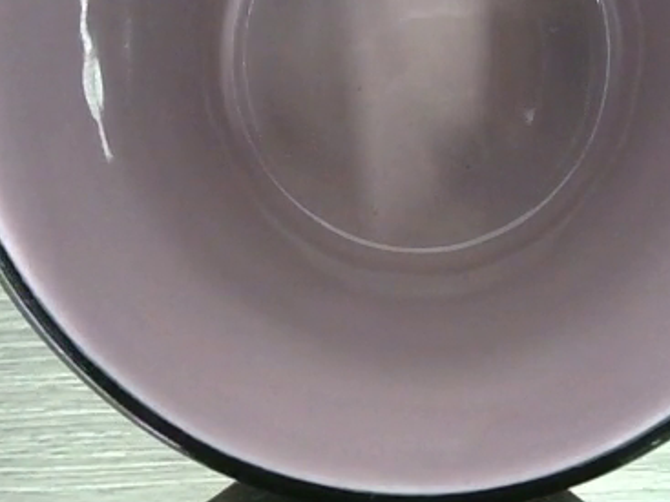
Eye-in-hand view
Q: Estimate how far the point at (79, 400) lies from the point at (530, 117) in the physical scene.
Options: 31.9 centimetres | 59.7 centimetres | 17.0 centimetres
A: 17.0 centimetres
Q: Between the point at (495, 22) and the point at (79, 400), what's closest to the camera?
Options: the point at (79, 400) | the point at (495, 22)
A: the point at (495, 22)
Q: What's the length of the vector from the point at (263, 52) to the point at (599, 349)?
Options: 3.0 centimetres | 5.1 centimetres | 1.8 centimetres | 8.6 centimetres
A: 8.6 centimetres
